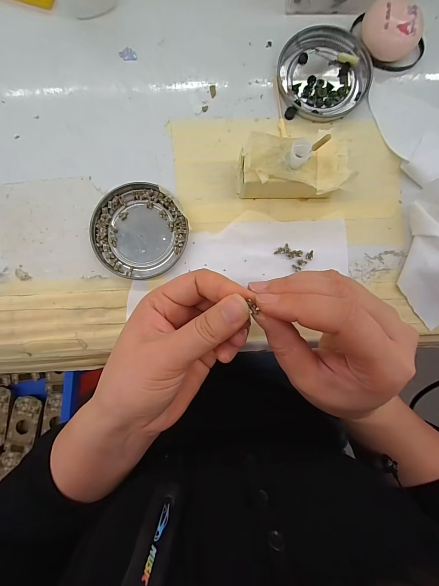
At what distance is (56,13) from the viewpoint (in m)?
0.246

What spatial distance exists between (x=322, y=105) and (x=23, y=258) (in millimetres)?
294

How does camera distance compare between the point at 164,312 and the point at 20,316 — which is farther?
the point at 20,316

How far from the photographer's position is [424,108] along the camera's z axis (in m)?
0.243

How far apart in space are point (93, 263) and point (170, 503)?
0.185 metres

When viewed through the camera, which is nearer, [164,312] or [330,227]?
[164,312]

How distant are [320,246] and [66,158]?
0.770 ft

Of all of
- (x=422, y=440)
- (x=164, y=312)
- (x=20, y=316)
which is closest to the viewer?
(x=164, y=312)

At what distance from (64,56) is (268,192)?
22.4cm

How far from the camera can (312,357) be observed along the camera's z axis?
16.0 centimetres

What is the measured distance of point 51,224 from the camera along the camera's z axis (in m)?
0.240

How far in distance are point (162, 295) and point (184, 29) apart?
9.65 inches

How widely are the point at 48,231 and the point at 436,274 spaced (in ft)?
1.069

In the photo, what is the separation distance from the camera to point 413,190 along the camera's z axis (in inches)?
9.22

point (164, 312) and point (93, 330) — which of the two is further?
point (93, 330)

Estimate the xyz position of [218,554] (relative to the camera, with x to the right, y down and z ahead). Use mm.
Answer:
(0, 146, 153)

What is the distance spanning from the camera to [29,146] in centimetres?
24.2

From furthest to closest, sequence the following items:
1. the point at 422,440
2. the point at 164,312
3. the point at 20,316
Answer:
the point at 422,440 → the point at 20,316 → the point at 164,312

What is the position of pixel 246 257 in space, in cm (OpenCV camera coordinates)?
(2.3, -3.0, 23.6)

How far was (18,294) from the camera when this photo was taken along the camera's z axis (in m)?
0.233

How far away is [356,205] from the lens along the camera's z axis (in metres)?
0.237

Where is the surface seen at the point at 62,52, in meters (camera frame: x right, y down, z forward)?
(-0.140, -0.215, 0.246)

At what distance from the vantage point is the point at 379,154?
0.239 meters
